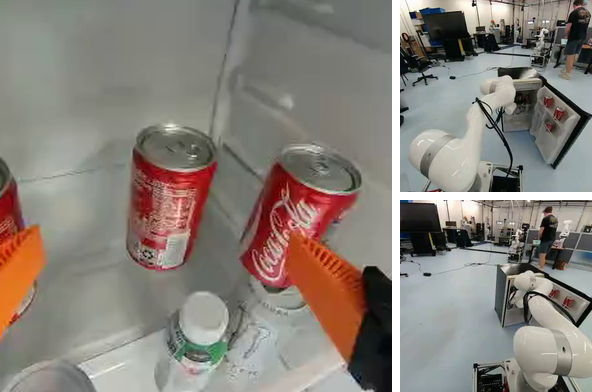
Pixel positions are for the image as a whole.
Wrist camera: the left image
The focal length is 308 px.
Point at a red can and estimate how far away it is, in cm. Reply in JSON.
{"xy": [167, 197], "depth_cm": 18.5}
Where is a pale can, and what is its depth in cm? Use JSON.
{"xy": [258, 334], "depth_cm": 27.2}
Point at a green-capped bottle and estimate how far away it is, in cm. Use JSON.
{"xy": [189, 351], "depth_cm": 25.3}
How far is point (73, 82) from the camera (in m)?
0.292
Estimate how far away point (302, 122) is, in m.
0.283
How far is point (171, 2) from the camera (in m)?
0.289
